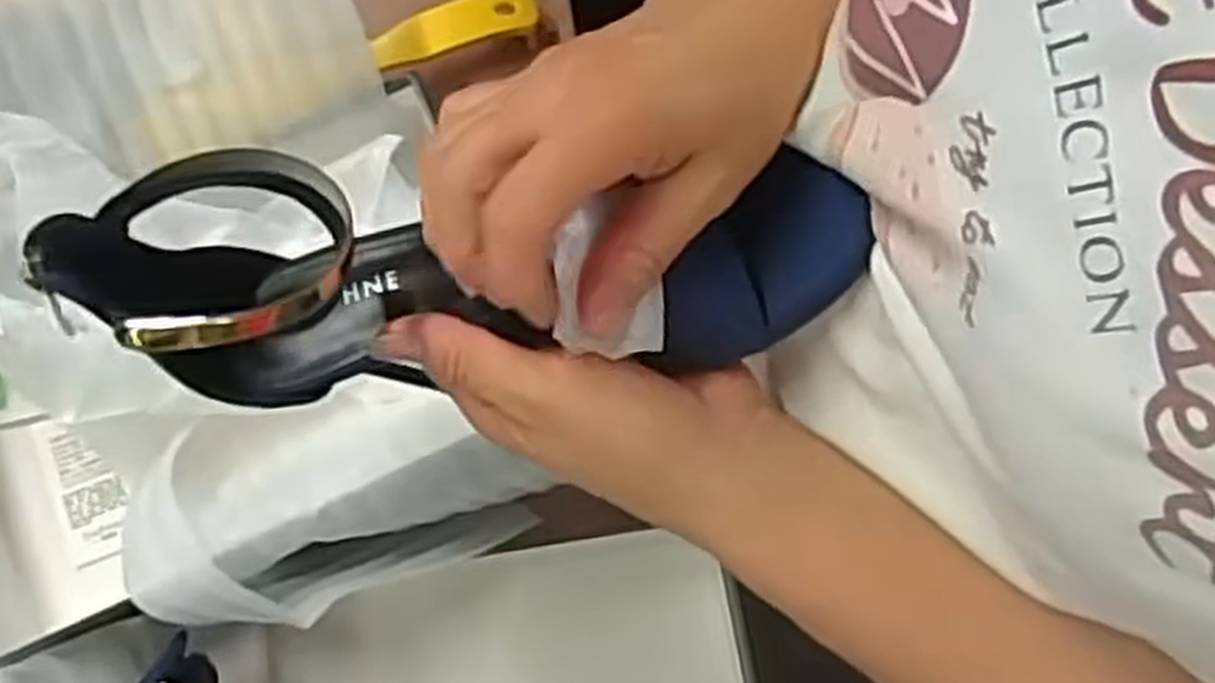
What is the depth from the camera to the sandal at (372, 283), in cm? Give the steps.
Edges: (27, 272), (866, 272)
Actual span across the view ≈ 26.7 cm
Span in pixels = 866 − 27 = 839 px
Focal length ≈ 1130 px
Distance = focal length × actual span ÷ span in pixels = 1130 × 26.7 ÷ 839 = 36.0 cm
